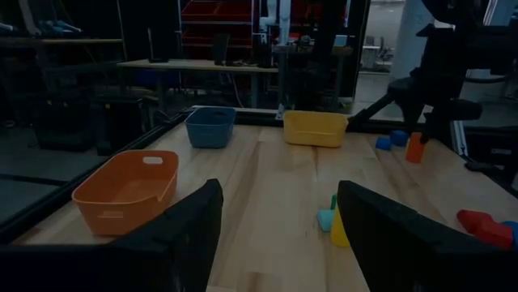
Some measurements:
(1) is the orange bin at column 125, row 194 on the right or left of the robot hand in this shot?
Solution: left
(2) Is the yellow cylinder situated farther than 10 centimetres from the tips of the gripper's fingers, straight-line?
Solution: yep
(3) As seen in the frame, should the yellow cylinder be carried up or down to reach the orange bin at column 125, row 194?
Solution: up
